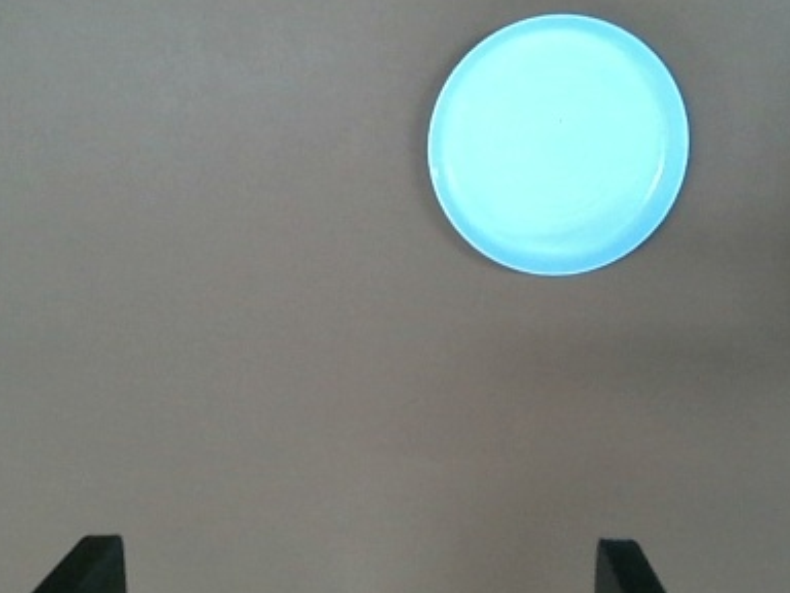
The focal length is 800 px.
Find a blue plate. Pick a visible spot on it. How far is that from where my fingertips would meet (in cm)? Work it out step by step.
Where the fingertips would meet: at (359, 584), depth ≈ 16.4 cm
Blue plate: at (556, 151), depth ≈ 58.7 cm
Forward = object depth − fingertip depth = 58.7 − 16.4 = 42.3 cm
Right of the fingertips ≈ 11.8 cm
Down from the fingertips ≈ -15.9 cm
Total distance = √(forward² + right² + down²) = √(42.3² + 11.8² + (-15.9)²) = 46.7 cm
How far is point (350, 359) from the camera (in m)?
0.634
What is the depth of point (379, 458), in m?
0.649
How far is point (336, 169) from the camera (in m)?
0.605
